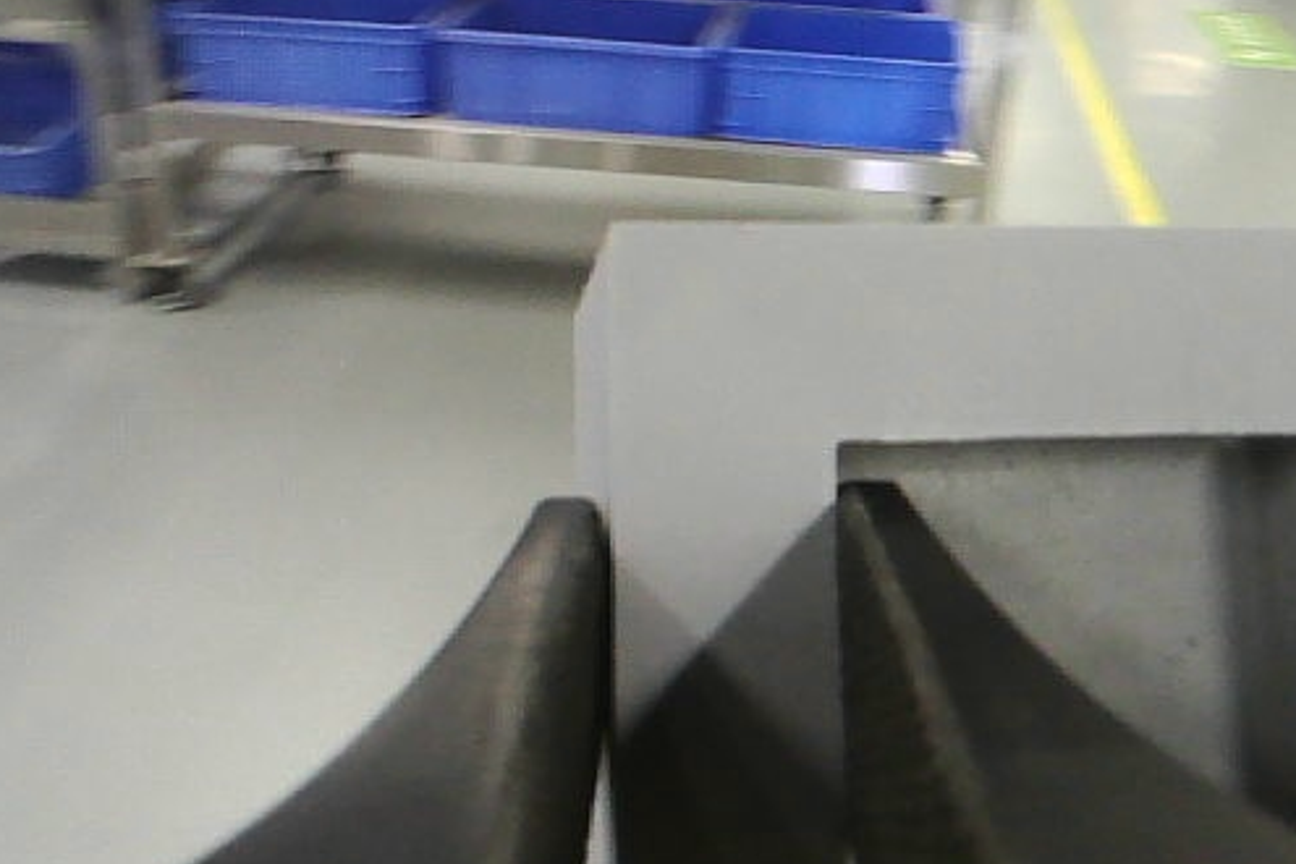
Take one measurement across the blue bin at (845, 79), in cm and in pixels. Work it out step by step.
True size ≈ 38.1 cm
Edges: (727, 72), (957, 87)
Size in the image = √((957 − 727)² + (87 − 72)²) = 230 px
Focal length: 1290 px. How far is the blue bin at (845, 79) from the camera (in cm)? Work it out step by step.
Depth = focal length × true size / size in the image = 1290 × 38.1 / 230 = 213.7 cm
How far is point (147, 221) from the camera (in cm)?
233.3
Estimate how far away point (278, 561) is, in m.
1.716
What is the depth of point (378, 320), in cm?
237.7
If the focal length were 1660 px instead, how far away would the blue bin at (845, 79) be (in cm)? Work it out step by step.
Depth = focal length × true size / size in the image = 1660 × 38.1 / 230 = 275.0 cm
